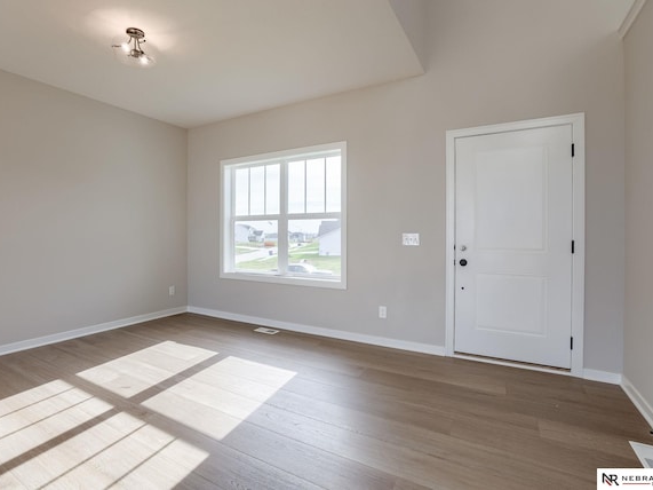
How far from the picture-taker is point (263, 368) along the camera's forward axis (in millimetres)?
2876

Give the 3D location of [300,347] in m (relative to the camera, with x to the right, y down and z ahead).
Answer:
(-0.28, 1.06, 3.42)

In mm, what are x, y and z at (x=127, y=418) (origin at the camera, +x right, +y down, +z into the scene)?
(-1276, 1108, 2058)

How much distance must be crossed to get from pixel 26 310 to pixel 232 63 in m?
3.20

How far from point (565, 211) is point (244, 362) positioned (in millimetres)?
3053

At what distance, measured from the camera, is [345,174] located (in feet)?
12.1

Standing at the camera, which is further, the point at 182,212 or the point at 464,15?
the point at 182,212

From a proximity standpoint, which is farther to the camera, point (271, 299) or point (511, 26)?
point (271, 299)

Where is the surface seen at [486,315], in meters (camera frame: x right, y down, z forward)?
(1.47, 0.65, 3.11)

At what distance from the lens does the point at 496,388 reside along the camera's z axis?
8.49 feet

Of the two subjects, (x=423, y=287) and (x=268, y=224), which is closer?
(x=423, y=287)

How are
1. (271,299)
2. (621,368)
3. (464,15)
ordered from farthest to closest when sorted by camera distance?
1. (271,299)
2. (464,15)
3. (621,368)

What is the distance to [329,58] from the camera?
2.96 m

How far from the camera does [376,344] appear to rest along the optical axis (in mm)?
3551

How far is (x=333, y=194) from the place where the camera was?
3.89 meters

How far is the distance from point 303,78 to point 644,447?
3704 millimetres

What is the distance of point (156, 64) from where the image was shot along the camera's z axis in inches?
118

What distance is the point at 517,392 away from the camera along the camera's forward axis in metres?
2.54

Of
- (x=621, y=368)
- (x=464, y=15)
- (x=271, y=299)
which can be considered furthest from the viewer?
(x=271, y=299)

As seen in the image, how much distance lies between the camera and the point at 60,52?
9.05 ft

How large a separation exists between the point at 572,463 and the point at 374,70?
3240mm

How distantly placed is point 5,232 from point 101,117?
1645 millimetres

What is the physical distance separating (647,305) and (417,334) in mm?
1706
